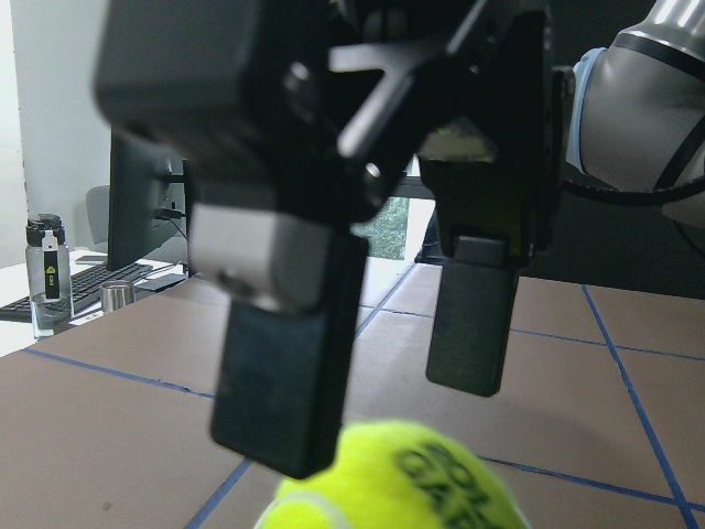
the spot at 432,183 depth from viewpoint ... 178 mm.
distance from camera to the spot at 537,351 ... 805 mm.
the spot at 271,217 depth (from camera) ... 80 mm.
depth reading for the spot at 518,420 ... 597 mm.
